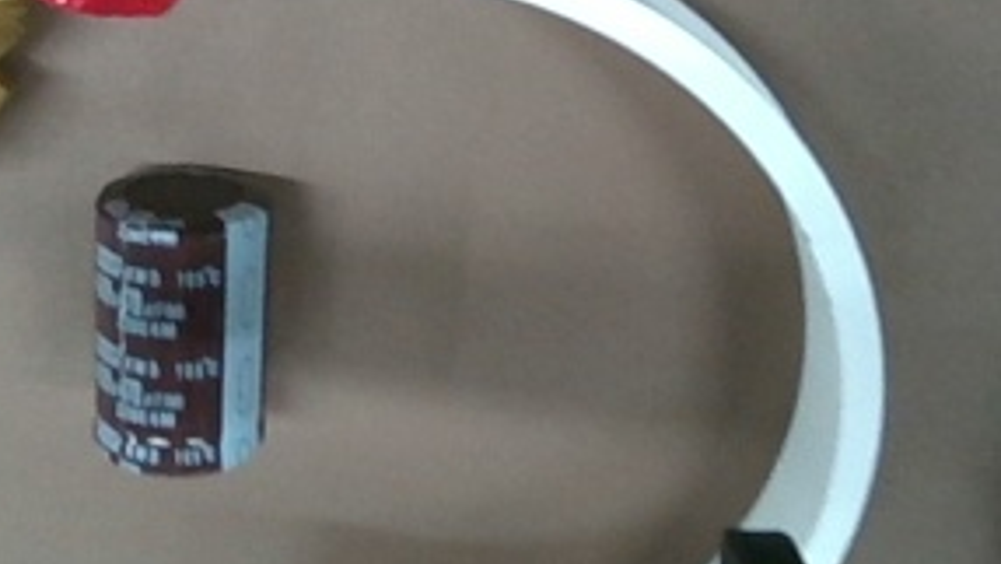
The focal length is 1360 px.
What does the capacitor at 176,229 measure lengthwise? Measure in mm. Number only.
51
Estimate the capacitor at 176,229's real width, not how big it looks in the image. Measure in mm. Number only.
28
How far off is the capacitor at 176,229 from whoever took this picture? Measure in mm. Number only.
217
